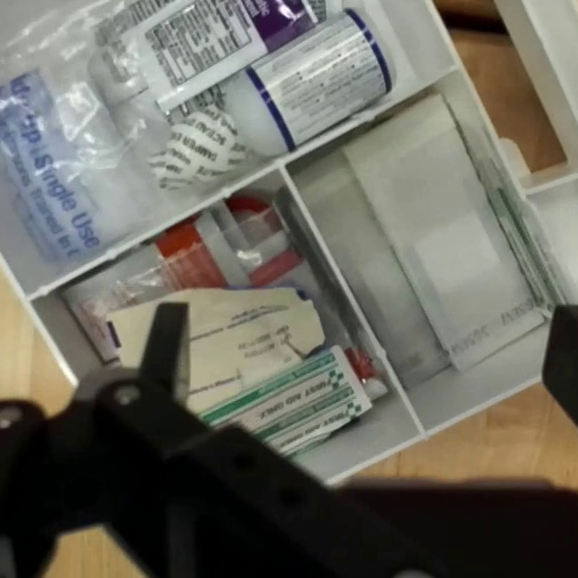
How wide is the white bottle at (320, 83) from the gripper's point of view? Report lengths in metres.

0.031 metres

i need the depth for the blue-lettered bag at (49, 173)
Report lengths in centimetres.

23.3 centimetres

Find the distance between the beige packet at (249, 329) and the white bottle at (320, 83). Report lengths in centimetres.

8.5 centimetres

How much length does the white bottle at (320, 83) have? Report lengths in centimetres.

5.3 centimetres

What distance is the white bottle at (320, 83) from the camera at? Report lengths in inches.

8.3 inches

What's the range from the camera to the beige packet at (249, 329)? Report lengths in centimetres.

22.4 centimetres

